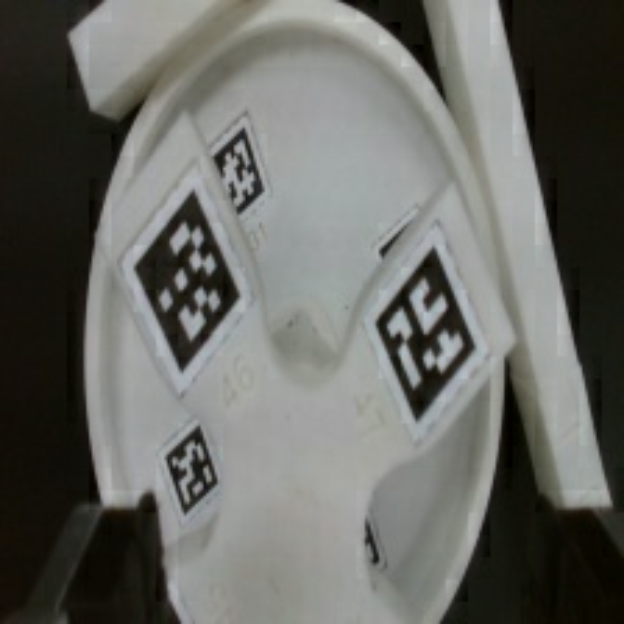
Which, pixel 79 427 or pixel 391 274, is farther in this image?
pixel 79 427

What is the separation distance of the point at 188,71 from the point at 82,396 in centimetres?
11.0

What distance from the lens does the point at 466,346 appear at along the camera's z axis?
121 millimetres

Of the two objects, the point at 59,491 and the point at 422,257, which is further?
the point at 59,491

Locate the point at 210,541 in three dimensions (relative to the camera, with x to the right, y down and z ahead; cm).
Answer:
(-2.9, 3.6, 12.1)

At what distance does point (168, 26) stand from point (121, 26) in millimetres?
20

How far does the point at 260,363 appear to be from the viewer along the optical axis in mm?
118

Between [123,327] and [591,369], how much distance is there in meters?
0.24

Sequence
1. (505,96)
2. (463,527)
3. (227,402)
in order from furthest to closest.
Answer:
(463,527)
(505,96)
(227,402)

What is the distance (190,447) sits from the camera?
0.744 ft

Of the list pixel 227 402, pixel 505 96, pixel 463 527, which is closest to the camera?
pixel 227 402

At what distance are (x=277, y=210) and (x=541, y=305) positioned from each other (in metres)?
0.13

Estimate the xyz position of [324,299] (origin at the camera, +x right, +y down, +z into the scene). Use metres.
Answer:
(0.004, -0.002, 0.227)

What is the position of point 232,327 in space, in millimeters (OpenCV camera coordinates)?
(-22, 3, 117)

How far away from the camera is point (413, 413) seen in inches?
4.77

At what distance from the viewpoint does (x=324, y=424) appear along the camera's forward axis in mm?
120

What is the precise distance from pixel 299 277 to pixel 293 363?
0.10 m

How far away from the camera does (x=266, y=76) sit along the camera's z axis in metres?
0.22

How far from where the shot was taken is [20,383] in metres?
0.23

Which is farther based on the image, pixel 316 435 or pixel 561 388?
pixel 561 388

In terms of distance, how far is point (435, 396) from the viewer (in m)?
0.12

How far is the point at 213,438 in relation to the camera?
0.12 metres

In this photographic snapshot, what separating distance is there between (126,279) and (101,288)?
109 mm
